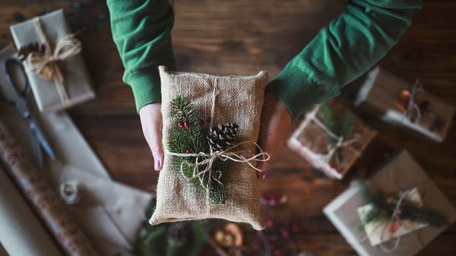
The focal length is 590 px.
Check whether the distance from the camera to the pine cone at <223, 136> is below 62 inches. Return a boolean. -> true
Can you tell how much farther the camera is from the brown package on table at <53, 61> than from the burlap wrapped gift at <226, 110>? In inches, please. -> about 12 inches
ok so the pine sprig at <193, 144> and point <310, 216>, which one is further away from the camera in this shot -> point <310, 216>
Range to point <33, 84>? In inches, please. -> about 47 inches
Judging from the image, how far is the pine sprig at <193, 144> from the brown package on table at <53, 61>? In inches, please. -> about 19 inches
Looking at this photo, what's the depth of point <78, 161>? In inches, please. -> about 50 inches
